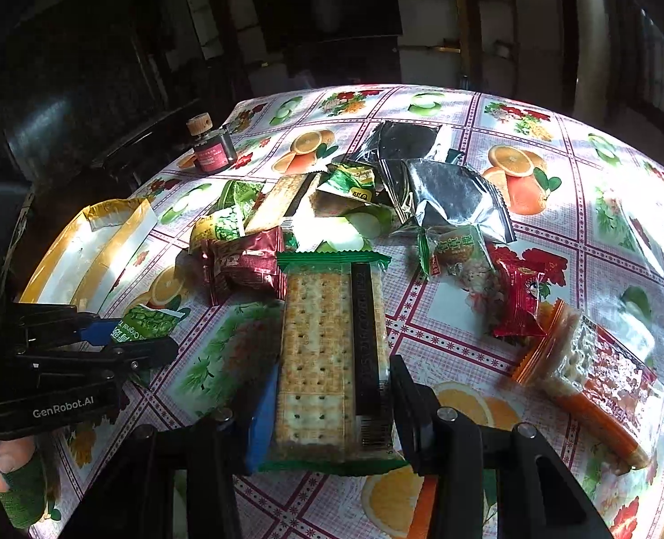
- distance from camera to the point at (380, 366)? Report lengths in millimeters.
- 105 mm.
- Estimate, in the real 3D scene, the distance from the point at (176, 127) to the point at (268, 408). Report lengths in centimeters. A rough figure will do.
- 200 cm.
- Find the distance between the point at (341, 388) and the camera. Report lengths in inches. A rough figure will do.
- 4 in.
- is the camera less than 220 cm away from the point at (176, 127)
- Yes.
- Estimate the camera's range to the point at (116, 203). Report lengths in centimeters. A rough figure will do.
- 30 cm.
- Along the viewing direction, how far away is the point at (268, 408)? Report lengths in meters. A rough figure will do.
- 0.08 m.
